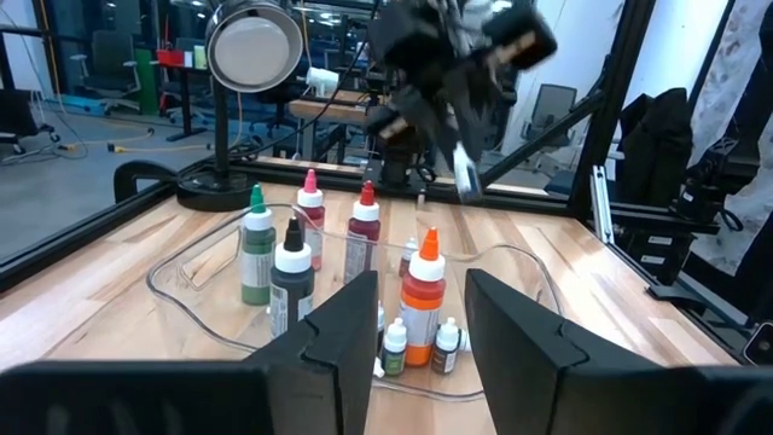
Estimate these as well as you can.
### Euclidean distance, fingertips → the orange bottle at pixel x=423, y=290?
(a) 8.1in
(b) 3.8in
(a) 8.1in

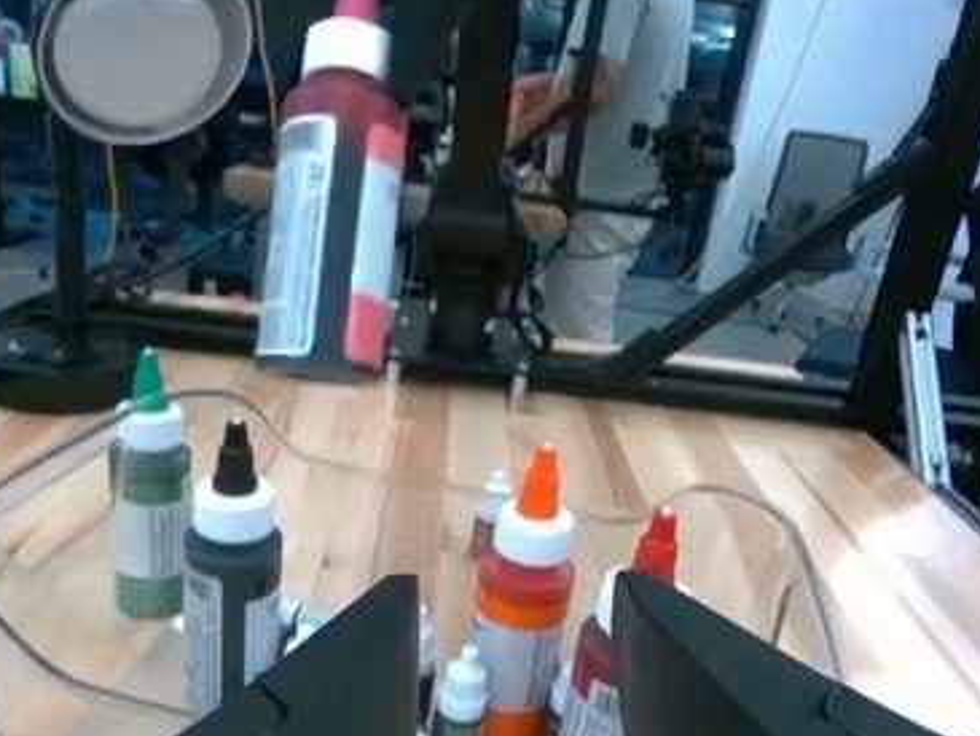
### Euclidean distance, fingertips → the green bottle at pixel x=154, y=457?
(a) 11.3in
(b) 7.2in
(a) 11.3in

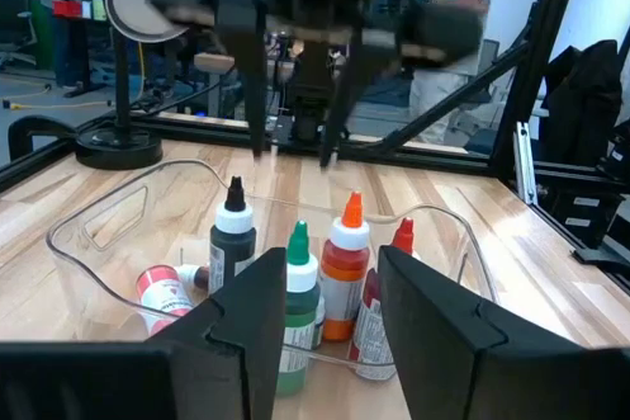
### Euclidean distance, fingertips → the green bottle at pixel x=302, y=262?
(a) 9.4in
(b) 3.2in
(c) 1.9in
(d) 5.5in
(d) 5.5in

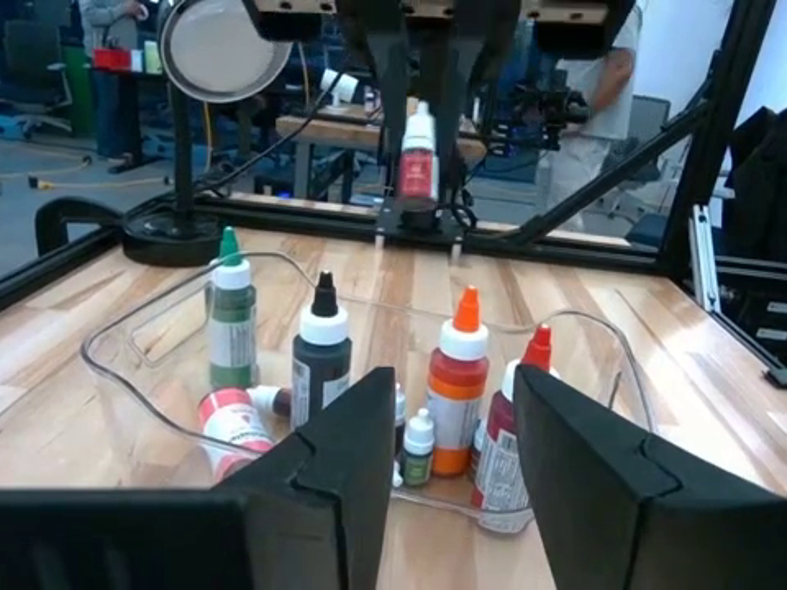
### Euclidean distance, fingertips → the red cap at pixel x=540, y=346?
(a) 3.6in
(b) 6.6in
(b) 6.6in

